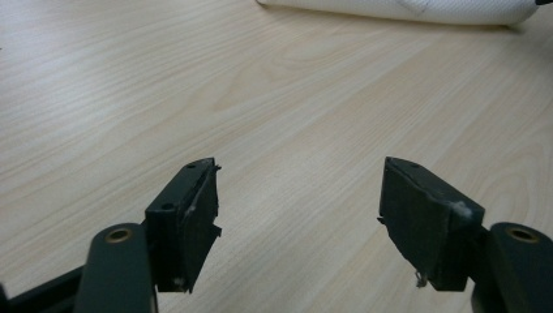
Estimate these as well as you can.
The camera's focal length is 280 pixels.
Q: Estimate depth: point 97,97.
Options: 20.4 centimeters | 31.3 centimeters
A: 20.4 centimeters
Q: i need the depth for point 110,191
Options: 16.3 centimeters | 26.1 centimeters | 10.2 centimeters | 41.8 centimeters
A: 16.3 centimeters
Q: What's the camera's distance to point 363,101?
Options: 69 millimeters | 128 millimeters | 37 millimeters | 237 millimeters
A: 237 millimeters
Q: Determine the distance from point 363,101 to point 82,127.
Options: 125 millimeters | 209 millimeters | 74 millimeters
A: 209 millimeters
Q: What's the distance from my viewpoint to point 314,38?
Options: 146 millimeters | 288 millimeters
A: 288 millimeters
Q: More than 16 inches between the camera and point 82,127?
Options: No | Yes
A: No
